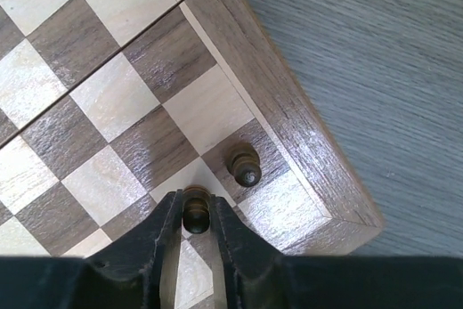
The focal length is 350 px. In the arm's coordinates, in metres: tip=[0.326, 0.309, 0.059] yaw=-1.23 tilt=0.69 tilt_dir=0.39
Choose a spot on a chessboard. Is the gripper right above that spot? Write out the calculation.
Chessboard: pixel (91, 80)
Spot straight below the gripper: (194, 204)
Error right in the picture ≈ -0.046 m
Error up in the picture ≈ 0.052 m
Picture right, in the arm's axes = (cos(yaw), sin(yaw)) = (cos(-1.23), sin(-1.23)) = (0.334, -0.942)
Picture up, in the arm's axes = (-sin(yaw), cos(yaw)) = (0.942, 0.334)
Move = error right × picture right + error up × picture up = -0.046 × (0.334, -0.942) + 0.052 × (0.942, 0.334) = (0.034, 0.061) m
Goal = tip + move = (0.326, 0.309) + (0.034, 0.061) = (0.360, 0.370) m
Length of the move = √(0.034² + 0.061²) = 0.070 m
Lined up (within 0.02 m)? 0.070 ≥ 0.02, so no
